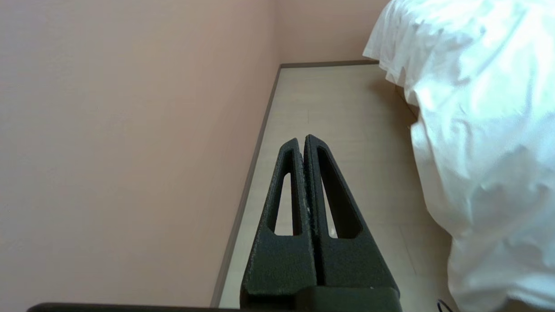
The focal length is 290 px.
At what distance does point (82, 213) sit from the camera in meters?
0.350

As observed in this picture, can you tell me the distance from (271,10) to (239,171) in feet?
4.767

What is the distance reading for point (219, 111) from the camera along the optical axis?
0.896 meters

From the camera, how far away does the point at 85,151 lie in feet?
1.171

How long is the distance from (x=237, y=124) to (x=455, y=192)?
0.758 m

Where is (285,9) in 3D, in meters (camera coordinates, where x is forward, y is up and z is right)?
(2.522, 1.255, 0.072)

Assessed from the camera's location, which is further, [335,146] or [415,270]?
[335,146]

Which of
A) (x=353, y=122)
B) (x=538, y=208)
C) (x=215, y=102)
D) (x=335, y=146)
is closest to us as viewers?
(x=538, y=208)

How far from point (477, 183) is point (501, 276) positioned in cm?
20.4

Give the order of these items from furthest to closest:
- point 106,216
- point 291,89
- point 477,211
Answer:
1. point 291,89
2. point 477,211
3. point 106,216

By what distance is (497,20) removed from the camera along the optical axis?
2.564 feet

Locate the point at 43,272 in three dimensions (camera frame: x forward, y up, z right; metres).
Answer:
(0.296, -0.120, -0.239)

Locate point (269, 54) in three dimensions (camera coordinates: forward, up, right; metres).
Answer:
(2.002, 0.693, -0.049)

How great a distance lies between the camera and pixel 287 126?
5.701 ft

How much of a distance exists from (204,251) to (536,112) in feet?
2.463

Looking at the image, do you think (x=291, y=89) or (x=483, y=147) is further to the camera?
(x=291, y=89)

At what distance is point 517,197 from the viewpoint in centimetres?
52.0

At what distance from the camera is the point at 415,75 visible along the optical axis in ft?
3.202

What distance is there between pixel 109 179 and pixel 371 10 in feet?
8.735

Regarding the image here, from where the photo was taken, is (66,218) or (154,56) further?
(154,56)

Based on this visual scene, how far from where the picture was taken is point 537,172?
491 millimetres

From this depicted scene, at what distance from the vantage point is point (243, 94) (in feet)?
3.994

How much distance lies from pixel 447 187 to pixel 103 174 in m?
0.600
